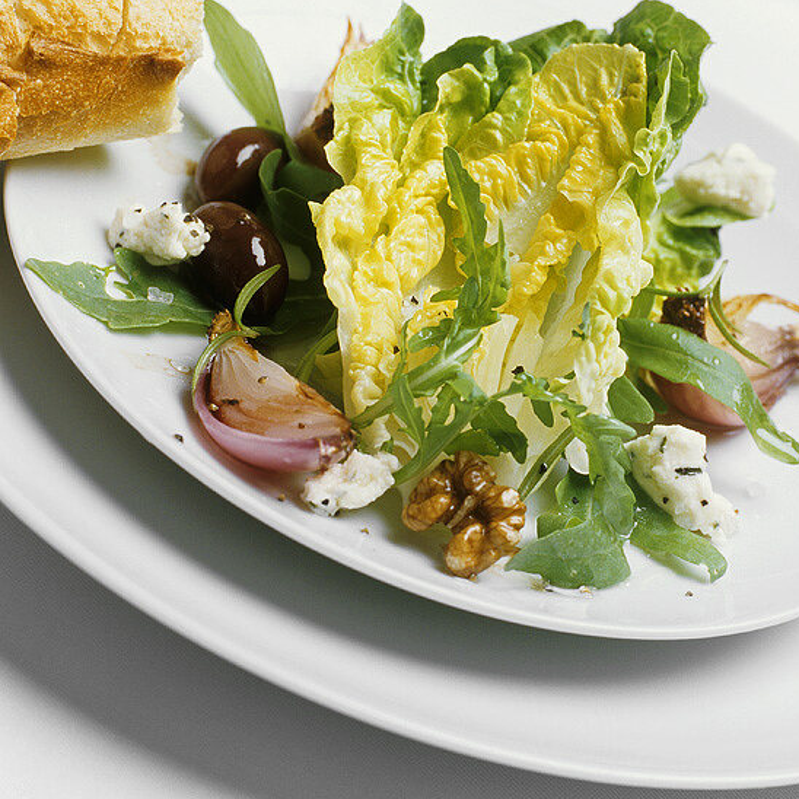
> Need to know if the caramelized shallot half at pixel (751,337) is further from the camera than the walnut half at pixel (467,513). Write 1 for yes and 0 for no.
1
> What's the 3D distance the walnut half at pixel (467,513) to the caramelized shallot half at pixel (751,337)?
About 131 millimeters apart.
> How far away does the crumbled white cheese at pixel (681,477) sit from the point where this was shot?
The crumbled white cheese at pixel (681,477) sits about 581 millimeters away.
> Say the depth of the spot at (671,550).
Maybe 571 millimeters.
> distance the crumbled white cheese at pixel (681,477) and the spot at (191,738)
About 137 millimeters apart.
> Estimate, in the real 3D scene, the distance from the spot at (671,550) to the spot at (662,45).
Around 134 millimeters.
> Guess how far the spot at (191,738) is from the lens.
Maybe 534 millimeters.
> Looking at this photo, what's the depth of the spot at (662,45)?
Roughly 607 millimeters.
